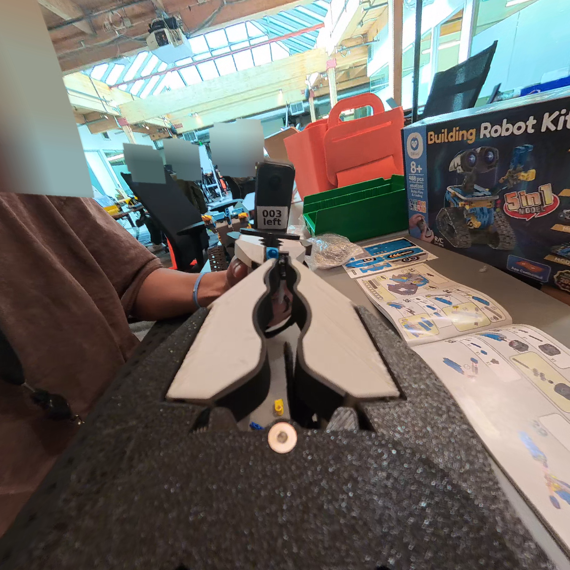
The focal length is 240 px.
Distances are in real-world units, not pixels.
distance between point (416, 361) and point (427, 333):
26 centimeters.
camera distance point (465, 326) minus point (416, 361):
22 centimeters.
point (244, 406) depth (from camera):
7 centimeters.
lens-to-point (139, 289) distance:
42 centimeters.
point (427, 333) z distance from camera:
29 centimeters.
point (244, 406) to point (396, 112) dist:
87 centimeters.
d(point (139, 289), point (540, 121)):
59 centimeters.
